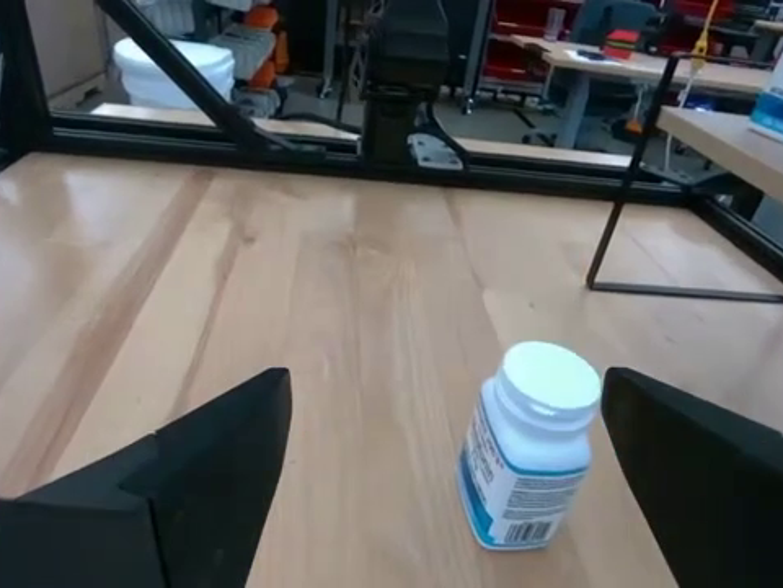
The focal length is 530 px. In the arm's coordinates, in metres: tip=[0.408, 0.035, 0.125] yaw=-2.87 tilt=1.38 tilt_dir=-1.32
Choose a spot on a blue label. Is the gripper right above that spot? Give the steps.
Blue label: pixel (534, 495)
Going straight down, the gripper lands: below the image
Error right in the image ~ 0.054 m
Error up in the image ~ 0.050 m
Image right, in the arm's axes = (cos(yaw), sin(yaw)) = (cos(-2.87), sin(-2.87)) = (-0.963, -0.268)
Image up, in the arm's axes = (-sin(yaw), cos(yaw)) = (0.268, -0.963)
Move = error right * image right + error up * image up = 0.054 * (-0.963, -0.268) + 0.050 * (0.268, -0.963) = (-0.039, -0.063) m
New position = tip + move = (0.408, 0.035) + (-0.039, -0.063) = (0.369, -0.028) m
Distance to move = sqrt((-0.039)**2 + (-0.063)**2) = 0.074 m
Lined up (within 0.02 m)? 0.074 >= 0.02, so no
